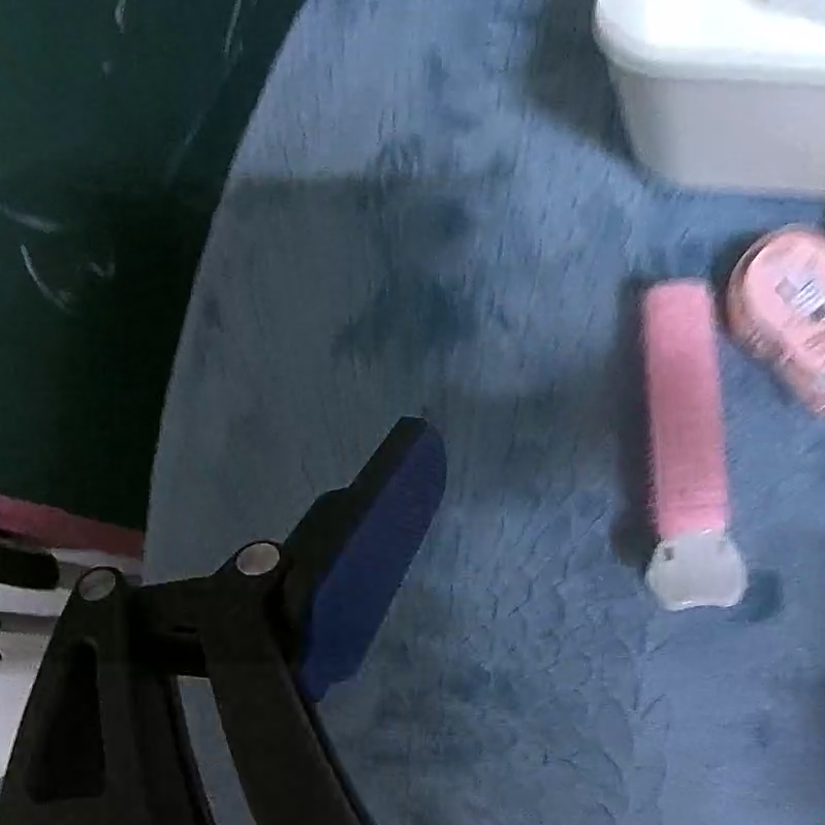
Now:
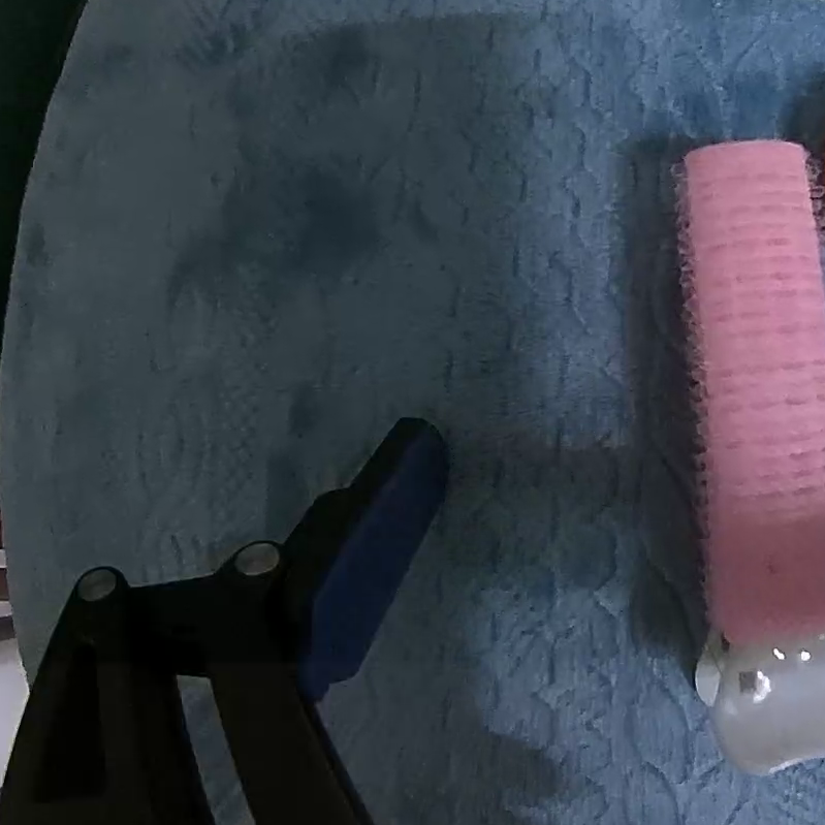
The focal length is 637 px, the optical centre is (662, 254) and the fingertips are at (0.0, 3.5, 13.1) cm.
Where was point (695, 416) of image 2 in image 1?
[648, 427]
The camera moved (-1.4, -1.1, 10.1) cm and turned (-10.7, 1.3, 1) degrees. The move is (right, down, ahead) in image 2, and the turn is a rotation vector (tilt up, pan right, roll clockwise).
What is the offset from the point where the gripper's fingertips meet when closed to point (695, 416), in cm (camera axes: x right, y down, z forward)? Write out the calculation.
In image 1: (648, 427)
Lens distortion: small
Without the rotation = (648, 427) rotated by (10.7, -1.3, -1) degrees = (636, 304)
Disparity in y = 304 − 416 = -112 px
Pixels from centre = 304 − 254 = 50 px
Depth = (focal length × move down − pixels from centre × move ahead) ÷ disparity = (637 × (-1.1) − 50 × 10.1) ÷ (-112) = (-700.7 − 505) ÷ (-112) = -1205.7 ÷ (-112) = 10.8 cm
Right of the camera = (x − centre x) × depth ÷ focal length = (695 − 662) × 10.8 ÷ 637 = 0.6 cm
Down from the camera = (y − centre y) × depth ÷ focal length = (416 − 254) × 10.8 ÷ 637 = 2.7 cm
From the fingertips = (right, down, depth) − fingertips = (0.6, 2.7, 10.8) − (0.0, 3.5, 13.1) = (0.6, -0.8, -2.3) cm
Between the fingers? maybe
